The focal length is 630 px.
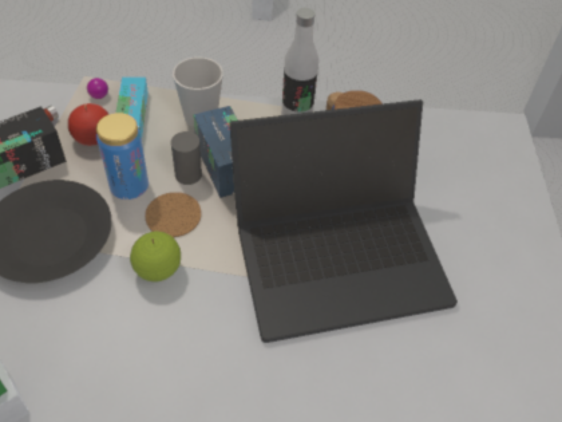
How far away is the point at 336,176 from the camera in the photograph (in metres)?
1.002

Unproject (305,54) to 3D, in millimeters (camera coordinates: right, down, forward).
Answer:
(42, -263, 1051)

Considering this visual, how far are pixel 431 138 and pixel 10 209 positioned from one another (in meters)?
0.737

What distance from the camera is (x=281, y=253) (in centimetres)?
98.7

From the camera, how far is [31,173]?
42.18 inches

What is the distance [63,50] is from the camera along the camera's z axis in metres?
2.391

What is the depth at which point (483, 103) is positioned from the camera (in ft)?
7.601

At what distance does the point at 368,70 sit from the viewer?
2404 millimetres

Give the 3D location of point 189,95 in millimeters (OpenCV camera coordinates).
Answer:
(-157, -198, 1087)

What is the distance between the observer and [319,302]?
36.95 inches

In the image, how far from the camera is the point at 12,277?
0.929m

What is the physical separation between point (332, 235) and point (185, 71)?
40.0 cm

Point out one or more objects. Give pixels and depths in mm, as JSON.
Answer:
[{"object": "coaster", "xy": [173, 213], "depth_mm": 1036}, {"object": "cylinder", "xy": [186, 157], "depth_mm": 1025}, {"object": "jar", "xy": [122, 156], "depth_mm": 965}, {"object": "box", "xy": [15, 148], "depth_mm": 1015}]

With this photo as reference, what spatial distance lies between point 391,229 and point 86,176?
1.699ft

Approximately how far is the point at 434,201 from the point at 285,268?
0.975 feet
